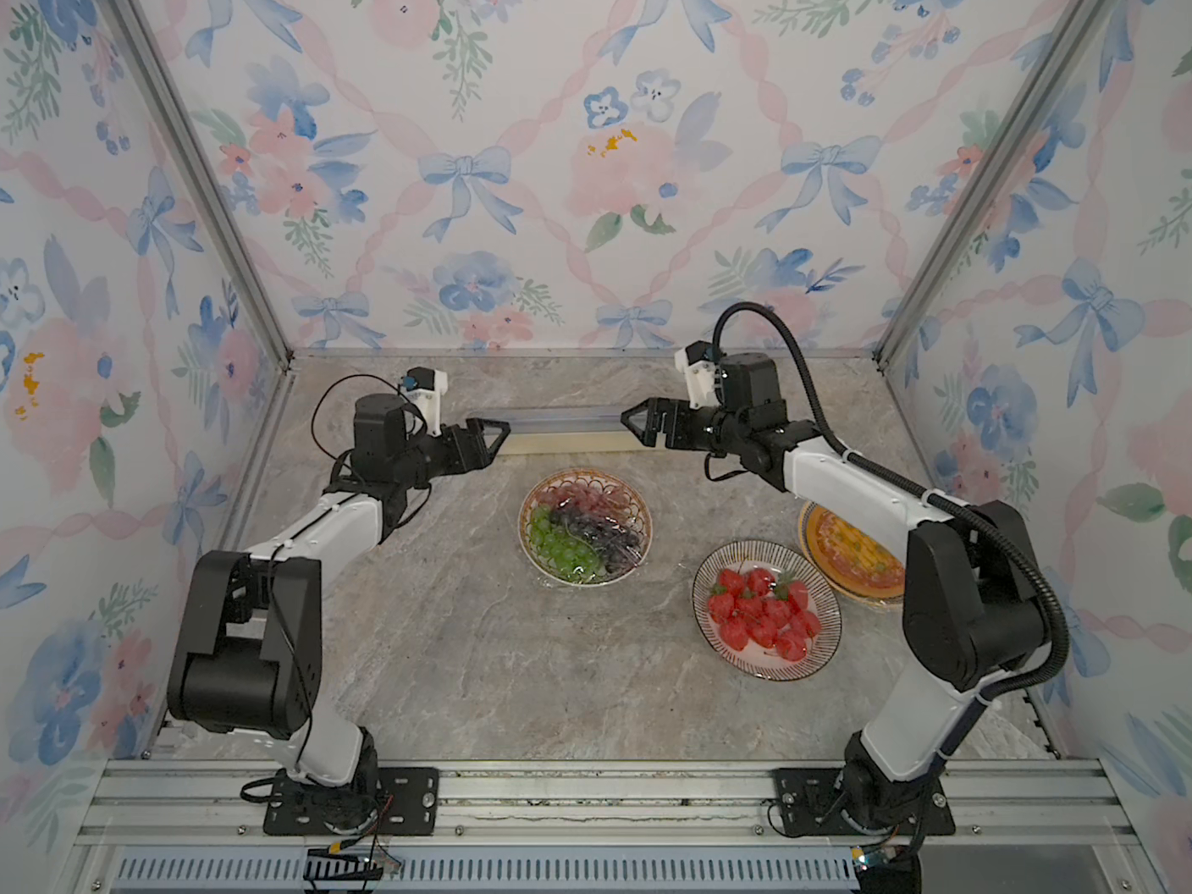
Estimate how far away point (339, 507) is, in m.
0.625
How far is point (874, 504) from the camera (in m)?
0.567
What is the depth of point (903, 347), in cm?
122.4
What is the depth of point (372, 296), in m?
1.174
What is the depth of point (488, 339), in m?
1.253
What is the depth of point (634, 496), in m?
0.994
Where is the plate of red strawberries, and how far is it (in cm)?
(767, 610), 87.1 cm
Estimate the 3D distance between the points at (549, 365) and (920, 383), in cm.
69.8
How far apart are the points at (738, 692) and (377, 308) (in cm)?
88.8
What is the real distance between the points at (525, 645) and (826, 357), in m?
0.803
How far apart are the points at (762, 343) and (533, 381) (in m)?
0.467
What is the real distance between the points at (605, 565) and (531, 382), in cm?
41.6
